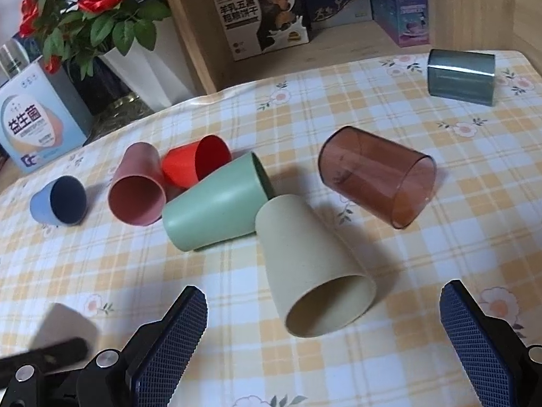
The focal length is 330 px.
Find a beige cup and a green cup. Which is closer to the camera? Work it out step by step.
Beige cup: pixel (324, 272), depth: about 20.7 cm
Green cup: pixel (218, 209), depth: about 28.5 cm
Compare the depths: 20.7 < 28.5
Closer to the camera: beige cup
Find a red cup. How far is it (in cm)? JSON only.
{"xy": [188, 164], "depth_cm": 33.4}
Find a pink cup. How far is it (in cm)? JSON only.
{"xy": [138, 190], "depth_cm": 37.1}
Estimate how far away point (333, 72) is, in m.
0.508
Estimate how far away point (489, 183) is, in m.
0.315
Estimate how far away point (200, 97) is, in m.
0.507
